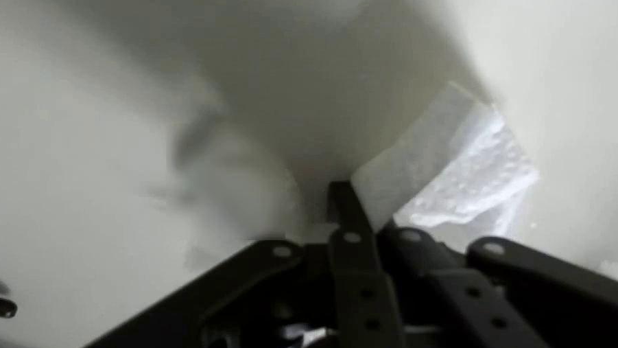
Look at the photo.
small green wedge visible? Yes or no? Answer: no
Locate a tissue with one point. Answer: (451,161)
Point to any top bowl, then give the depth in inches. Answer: I can't find the top bowl in this picture.
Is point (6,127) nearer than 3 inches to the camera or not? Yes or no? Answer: no
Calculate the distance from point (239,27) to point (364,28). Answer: 1.4 inches
